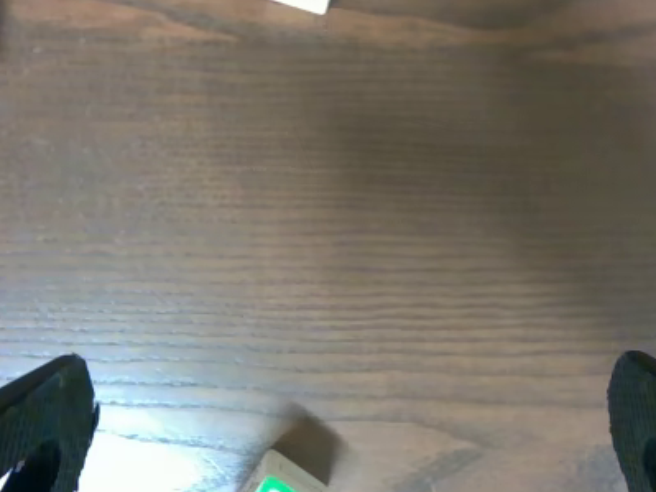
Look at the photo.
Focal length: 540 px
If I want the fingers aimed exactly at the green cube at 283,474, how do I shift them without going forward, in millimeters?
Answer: left 23; down 104
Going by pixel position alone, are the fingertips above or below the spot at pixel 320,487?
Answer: above
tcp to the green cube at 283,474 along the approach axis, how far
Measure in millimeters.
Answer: 66
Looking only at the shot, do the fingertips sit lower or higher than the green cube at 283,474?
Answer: higher
